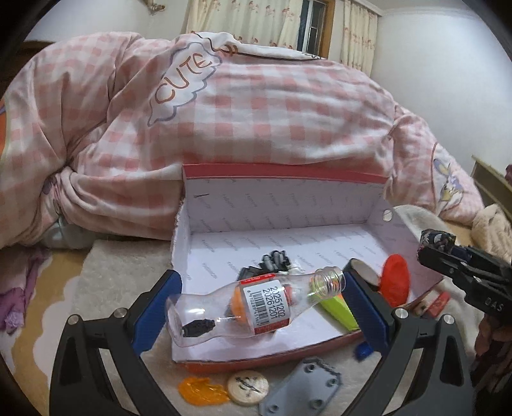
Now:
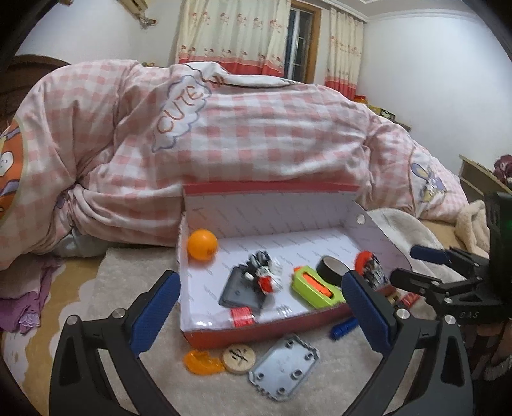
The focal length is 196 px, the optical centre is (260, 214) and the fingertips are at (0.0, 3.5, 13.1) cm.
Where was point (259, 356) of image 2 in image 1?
[274, 384]
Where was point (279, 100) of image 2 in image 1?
[302, 73]
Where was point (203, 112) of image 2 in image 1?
[211, 80]
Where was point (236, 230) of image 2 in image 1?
[246, 222]
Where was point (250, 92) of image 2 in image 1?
[268, 63]
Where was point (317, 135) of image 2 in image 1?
[345, 116]
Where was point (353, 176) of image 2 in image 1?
[381, 166]
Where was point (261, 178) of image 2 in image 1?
[281, 161]
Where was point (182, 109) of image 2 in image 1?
[186, 77]
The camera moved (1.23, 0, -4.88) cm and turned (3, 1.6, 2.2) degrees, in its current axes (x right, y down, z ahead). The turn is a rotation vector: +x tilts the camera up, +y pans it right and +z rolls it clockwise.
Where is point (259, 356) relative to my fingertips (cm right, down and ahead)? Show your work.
Match in image 1: (274, 384)
Lens distortion: too large to triangulate
Depth by eye: about 15.2 cm
Right of the camera: about 0.0 cm
Down from the camera: about 13.5 cm
Offset = (right, down, depth) - fingertips = (0.0, 13.5, 15.2) - (0.0, 3.5, 13.1) = (0.0, 10.0, 2.1) cm
Would closing now pinch that exact spot? no
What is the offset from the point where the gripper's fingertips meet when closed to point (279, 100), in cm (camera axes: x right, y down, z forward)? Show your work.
Match in image 1: (302, 73)
Lens distortion: too large to triangulate
Depth by eye: about 26.0 cm
Right of the camera: about 2.9 cm
Down from the camera: about -17.2 cm
Offset = (right, down, depth) - fingertips = (2.9, -17.2, 26.0) - (0.0, 3.5, 13.1) = (2.9, -20.7, 12.9) cm
Would closing now pinch that exact spot? no
